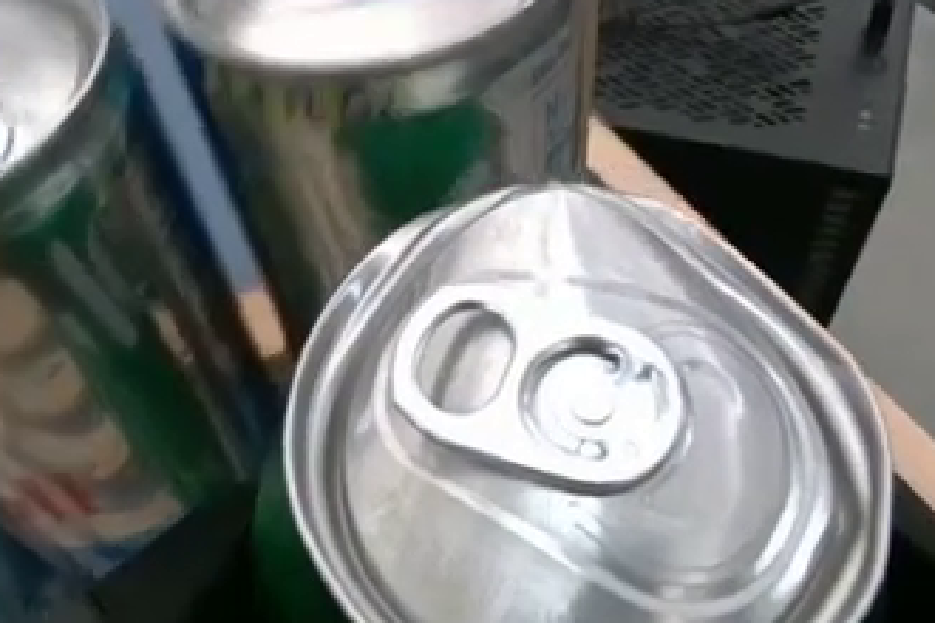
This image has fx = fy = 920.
how far is the green aluminium Sprite can at [585, 567] away from the gripper tips
No need to be exact. Tell me briefly.
The gap is 0.03 metres.

